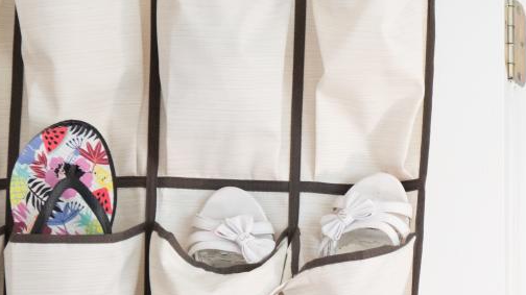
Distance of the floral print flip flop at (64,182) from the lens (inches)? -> 52.9 inches
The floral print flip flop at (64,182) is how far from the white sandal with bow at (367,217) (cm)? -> 26.2 centimeters
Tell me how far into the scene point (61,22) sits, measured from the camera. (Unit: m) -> 1.372 meters
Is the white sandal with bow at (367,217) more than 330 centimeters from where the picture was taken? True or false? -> false
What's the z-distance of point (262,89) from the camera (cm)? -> 137.0 centimeters
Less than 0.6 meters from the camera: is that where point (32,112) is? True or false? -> false
